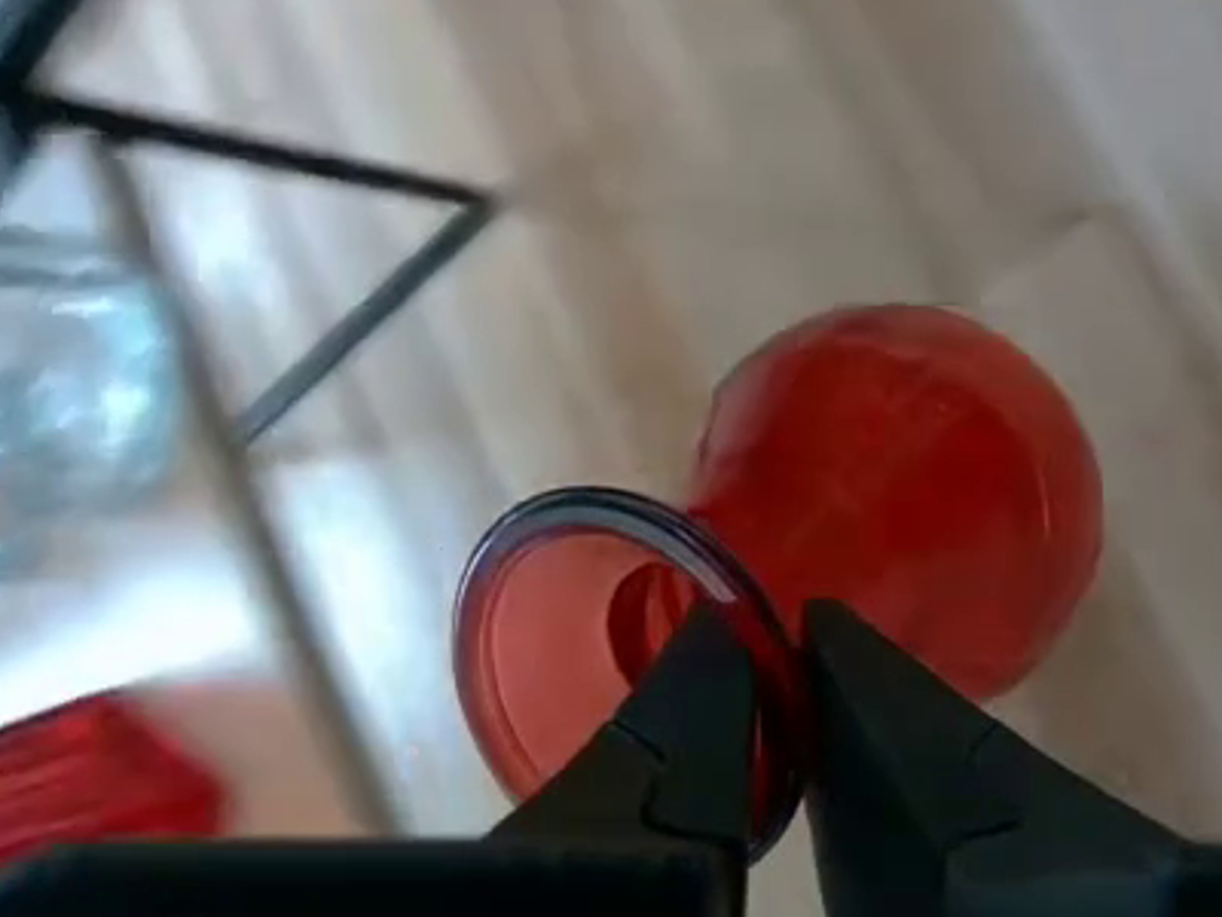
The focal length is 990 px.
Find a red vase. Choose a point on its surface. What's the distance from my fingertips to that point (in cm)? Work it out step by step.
Where the fingertips would meet: pixel (785, 647), depth ≈ 11.0 cm
Red vase: pixel (893, 496), depth ≈ 12.3 cm
Ahead = object depth − fingertip depth = 12.3 − 11.0 = 1.3 cm
Right of the fingertips ≈ 1.5 cm
Down from the fingertips ≈ -1.6 cm
Total distance = √(ahead² + right² + down²) = √(1.3² + 1.5² + (-1.6)²) = 2.5 cm
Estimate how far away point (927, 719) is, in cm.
7.5
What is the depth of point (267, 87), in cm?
41.7
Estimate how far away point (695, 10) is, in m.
0.31
